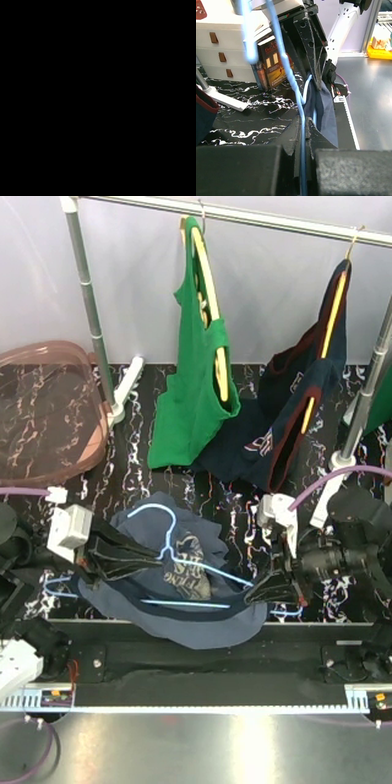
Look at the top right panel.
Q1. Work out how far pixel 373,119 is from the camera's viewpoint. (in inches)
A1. 20.5 in.

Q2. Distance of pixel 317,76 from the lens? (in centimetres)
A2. 27.5 cm.

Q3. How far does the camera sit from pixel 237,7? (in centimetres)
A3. 57.9 cm.

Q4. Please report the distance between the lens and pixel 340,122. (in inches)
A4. 20.5 in.

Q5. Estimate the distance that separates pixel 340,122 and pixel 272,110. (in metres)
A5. 0.244 m.

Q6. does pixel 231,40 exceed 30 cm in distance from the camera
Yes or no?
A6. Yes.

